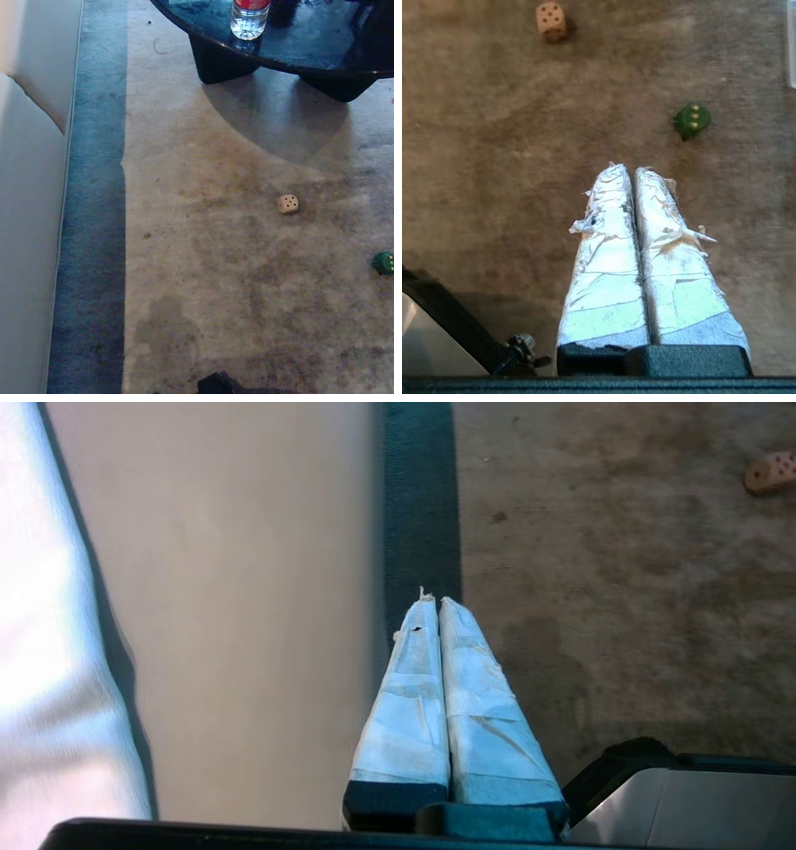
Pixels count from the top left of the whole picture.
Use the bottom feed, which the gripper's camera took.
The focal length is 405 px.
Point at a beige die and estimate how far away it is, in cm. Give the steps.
Location: (771, 471)
Opposite edges: (765, 455), (776, 490)
Size in the image = sqrt((776 - 765)^2 + (490 - 455)^2) = 37 px
Actual size: about 6.1 cm
Depth = focal length * actual size / size in the image = 405 * 6.1 / 37 = 66.8 cm
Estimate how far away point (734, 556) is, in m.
0.678
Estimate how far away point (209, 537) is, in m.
0.230
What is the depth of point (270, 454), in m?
0.239
